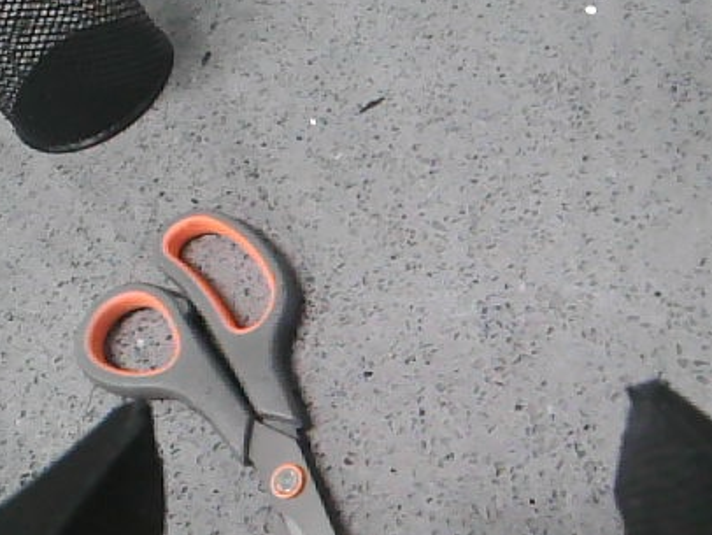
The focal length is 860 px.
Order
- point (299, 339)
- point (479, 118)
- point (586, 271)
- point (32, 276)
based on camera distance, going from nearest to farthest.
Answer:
point (586, 271) < point (299, 339) < point (479, 118) < point (32, 276)

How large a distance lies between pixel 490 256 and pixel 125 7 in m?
0.20

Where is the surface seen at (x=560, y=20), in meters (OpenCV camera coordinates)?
(0.084, -0.101, 0.344)

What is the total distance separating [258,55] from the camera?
39.1 cm

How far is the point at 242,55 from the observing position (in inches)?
15.52

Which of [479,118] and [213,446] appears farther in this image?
[479,118]

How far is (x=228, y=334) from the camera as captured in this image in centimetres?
30.1

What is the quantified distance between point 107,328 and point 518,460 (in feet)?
0.53

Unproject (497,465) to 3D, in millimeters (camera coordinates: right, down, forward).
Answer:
(42, 59, 257)

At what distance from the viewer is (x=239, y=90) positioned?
382 millimetres

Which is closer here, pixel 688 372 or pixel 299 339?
pixel 688 372

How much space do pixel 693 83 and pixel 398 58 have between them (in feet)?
0.40

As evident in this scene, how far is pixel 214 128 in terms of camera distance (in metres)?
0.37

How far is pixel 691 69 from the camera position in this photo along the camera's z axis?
0.31 meters

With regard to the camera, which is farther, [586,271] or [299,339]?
[299,339]

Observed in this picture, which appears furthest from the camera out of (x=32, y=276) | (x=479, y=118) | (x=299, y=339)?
(x=32, y=276)

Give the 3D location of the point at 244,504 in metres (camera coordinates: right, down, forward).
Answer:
(-0.035, 0.074, 0.278)

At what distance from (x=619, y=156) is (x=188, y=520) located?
0.624 ft

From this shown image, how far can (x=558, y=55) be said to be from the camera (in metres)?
0.33

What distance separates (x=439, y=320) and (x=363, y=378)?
0.104 ft

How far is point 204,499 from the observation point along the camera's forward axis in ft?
0.93

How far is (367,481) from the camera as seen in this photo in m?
0.27

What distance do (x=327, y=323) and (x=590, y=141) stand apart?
0.12 metres
